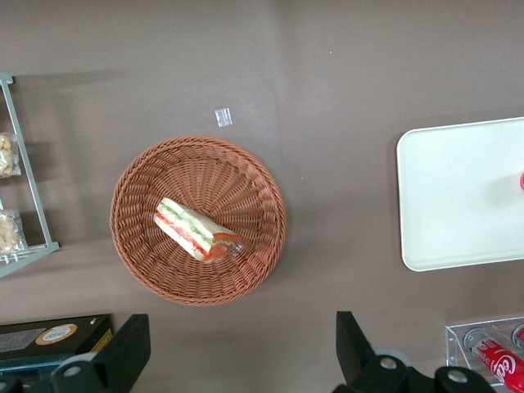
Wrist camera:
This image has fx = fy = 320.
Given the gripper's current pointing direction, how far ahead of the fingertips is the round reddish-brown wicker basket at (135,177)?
37.6 cm
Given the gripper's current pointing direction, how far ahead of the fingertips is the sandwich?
32.0 cm
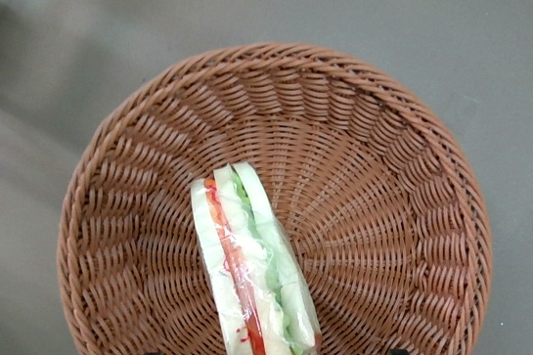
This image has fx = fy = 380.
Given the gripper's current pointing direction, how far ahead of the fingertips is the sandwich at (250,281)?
5.2 cm
